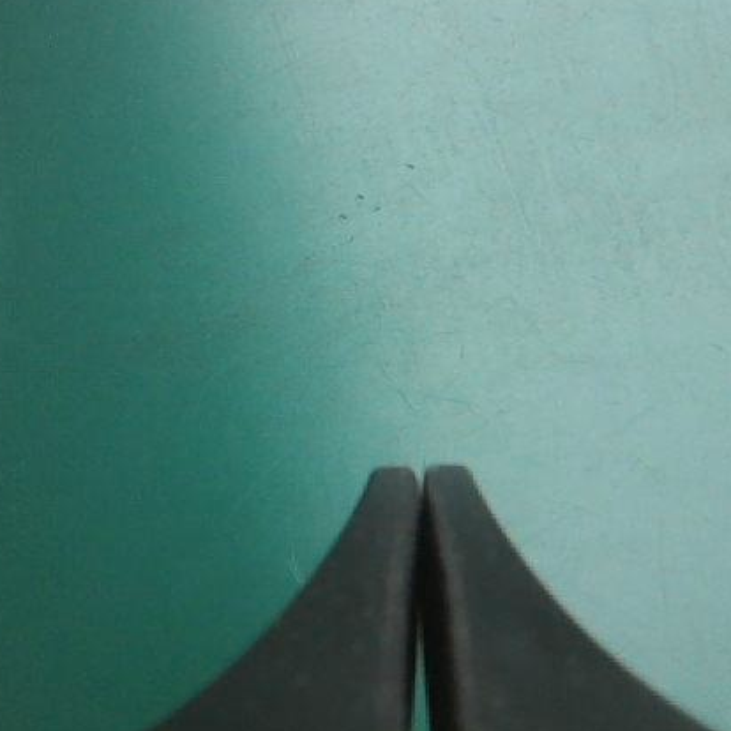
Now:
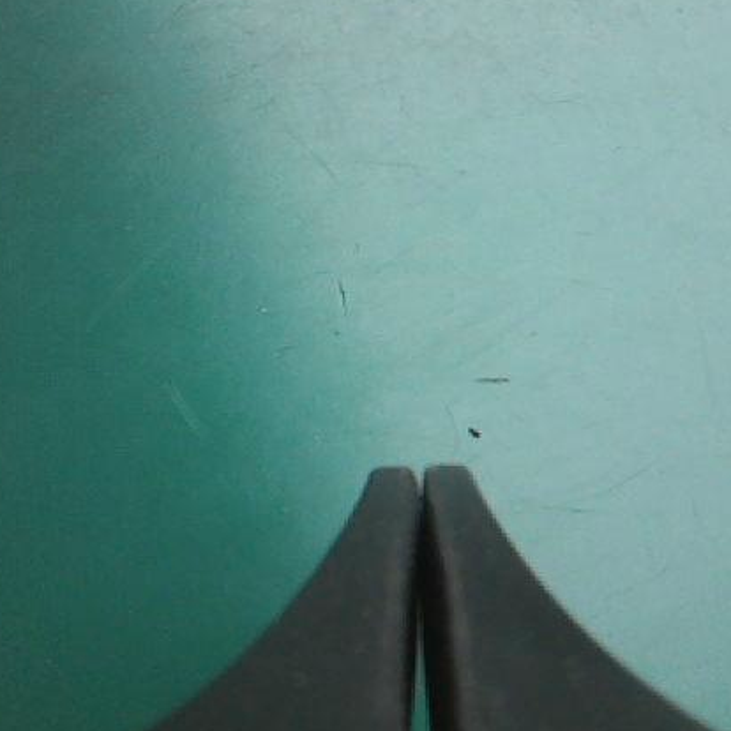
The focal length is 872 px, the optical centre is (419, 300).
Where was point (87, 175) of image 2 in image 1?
[243, 391]
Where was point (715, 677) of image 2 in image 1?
out of view
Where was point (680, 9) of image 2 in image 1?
[666, 296]
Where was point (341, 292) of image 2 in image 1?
hidden
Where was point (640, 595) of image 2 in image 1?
out of view
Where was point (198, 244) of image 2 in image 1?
[317, 450]
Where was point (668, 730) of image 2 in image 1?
on the gripper
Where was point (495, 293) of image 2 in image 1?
[517, 507]
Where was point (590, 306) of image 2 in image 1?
[582, 523]
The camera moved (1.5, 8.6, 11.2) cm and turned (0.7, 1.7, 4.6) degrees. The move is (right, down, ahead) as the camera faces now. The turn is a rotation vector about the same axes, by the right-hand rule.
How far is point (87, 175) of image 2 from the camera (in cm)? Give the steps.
In image 1: (243, 391)
Lens distortion: small
Without the rotation = (243, 391) rotated by (-0.7, -1.7, -4.6) degrees = (224, 417)
Shift in y = 417 − 175 = 242 px
Pixels from centre = 417 − 300 = 117 px
Depth = (focal length × move down − pixels from centre × move ahead) ÷ shift = (872 × 8.6 − 117 × 11.2) ÷ 242 = (7499.2 − 1310.4) ÷ 242 = 6188.8 ÷ 242 = 25.6 cm
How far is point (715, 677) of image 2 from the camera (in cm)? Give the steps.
In image 1: out of view, so can't triangulate
Depth ≈ 19.9 cm
